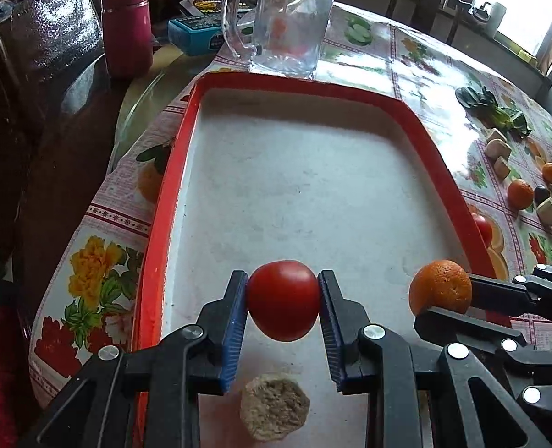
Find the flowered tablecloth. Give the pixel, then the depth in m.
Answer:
[411,57], 0.377 m

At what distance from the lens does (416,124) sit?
23.5cm

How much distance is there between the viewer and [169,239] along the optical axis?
14.9cm

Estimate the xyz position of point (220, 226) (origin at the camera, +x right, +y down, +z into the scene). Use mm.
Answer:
(-34, 2, 171)

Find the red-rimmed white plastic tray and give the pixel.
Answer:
(186, 162)

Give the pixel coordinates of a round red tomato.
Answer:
(283, 299)

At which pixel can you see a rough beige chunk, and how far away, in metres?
[275, 407], 0.088 metres

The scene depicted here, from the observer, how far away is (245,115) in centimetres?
23.6

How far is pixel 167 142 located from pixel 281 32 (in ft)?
0.535

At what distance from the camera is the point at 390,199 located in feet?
0.679

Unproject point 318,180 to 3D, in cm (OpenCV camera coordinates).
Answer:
(3.1, -3.2, 20.5)

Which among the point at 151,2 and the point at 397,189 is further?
the point at 151,2

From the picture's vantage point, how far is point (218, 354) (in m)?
0.075

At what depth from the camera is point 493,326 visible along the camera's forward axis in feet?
0.288

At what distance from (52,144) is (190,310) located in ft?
0.845

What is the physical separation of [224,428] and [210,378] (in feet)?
0.226

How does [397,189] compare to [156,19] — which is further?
[156,19]

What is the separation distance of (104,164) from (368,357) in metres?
0.256

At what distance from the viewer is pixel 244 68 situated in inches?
11.75

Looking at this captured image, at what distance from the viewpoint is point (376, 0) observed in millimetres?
1068

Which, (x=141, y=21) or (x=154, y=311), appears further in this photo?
(x=141, y=21)
